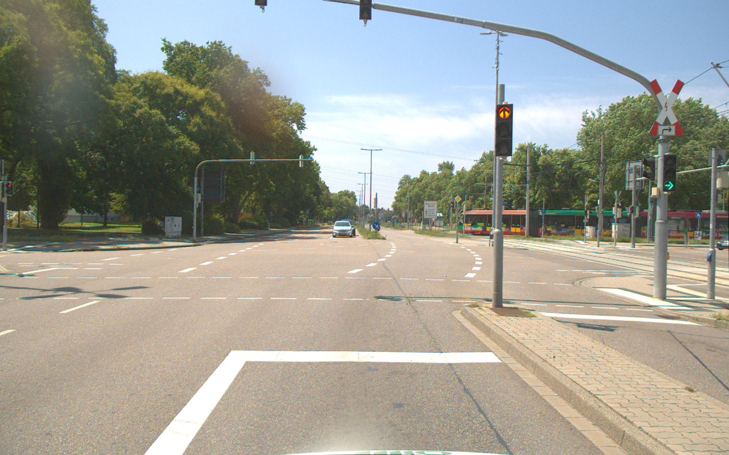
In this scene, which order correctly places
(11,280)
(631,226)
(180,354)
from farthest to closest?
(631,226) → (11,280) → (180,354)

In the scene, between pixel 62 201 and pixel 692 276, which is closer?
pixel 692 276

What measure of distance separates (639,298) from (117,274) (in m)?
13.4

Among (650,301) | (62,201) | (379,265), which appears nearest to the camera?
(650,301)

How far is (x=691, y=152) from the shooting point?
77862 millimetres

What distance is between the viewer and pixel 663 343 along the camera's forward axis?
8.06 m

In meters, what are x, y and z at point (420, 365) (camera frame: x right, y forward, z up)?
(0.53, 6.53, -1.44)

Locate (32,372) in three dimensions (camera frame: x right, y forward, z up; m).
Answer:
(-3.34, 6.05, -1.40)

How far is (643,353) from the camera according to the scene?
7221 mm

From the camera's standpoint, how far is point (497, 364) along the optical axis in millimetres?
6554

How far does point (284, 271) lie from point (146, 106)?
29169mm

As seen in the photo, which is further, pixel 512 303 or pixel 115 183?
pixel 115 183

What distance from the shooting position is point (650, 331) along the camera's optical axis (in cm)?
901

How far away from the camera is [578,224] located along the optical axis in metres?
73.2

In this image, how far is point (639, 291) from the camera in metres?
15.3

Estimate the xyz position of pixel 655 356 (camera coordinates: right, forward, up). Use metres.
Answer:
(3.29, 7.07, -1.46)

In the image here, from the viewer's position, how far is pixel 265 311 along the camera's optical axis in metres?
10.2

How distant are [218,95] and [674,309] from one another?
45.8 m

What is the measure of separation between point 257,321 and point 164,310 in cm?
200

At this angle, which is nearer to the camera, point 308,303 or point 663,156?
point 308,303

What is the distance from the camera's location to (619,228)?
209 feet

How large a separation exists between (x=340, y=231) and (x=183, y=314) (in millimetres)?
46590

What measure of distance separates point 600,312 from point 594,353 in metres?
4.90
